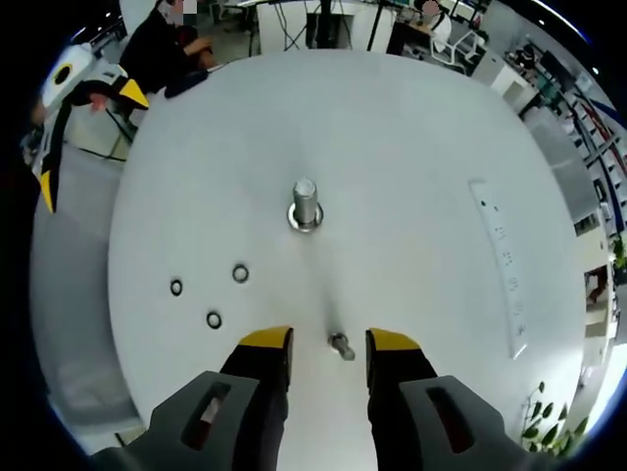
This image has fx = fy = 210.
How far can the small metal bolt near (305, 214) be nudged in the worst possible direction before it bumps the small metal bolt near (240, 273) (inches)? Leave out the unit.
2.5
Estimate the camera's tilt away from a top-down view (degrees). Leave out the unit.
18
